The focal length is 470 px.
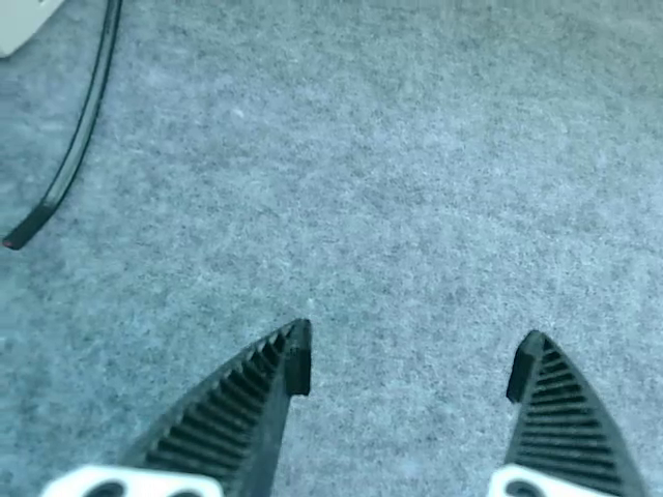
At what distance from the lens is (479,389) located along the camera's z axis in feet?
0.553

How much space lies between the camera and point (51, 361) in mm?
141

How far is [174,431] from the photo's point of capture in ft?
0.282

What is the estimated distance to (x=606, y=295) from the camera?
198mm

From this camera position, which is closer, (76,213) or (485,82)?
(76,213)

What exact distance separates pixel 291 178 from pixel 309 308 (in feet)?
0.173

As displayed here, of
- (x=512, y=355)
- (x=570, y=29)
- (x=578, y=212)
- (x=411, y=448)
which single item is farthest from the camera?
(x=570, y=29)

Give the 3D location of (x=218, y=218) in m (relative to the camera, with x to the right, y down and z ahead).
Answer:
(-0.046, -0.011, 0.170)

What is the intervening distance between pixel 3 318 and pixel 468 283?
15.9cm

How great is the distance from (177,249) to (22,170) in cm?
5.9

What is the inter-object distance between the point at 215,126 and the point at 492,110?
0.128 meters

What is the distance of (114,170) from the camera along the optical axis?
16.9 cm

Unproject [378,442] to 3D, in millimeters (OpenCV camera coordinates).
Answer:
(12, 64, 154)

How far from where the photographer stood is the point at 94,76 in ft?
0.593

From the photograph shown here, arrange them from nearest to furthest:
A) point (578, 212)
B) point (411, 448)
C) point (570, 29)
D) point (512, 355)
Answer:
point (411, 448), point (512, 355), point (578, 212), point (570, 29)

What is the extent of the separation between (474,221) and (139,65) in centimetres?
15.0

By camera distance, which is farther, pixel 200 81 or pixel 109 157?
pixel 200 81

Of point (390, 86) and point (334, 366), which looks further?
point (390, 86)

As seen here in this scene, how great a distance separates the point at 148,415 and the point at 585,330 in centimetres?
16.4

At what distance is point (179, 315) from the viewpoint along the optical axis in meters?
0.155

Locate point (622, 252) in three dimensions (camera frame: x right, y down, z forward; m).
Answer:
(0.124, 0.001, 0.208)

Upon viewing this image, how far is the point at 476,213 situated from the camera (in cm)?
19.7

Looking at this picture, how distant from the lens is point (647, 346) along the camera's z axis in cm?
19.3
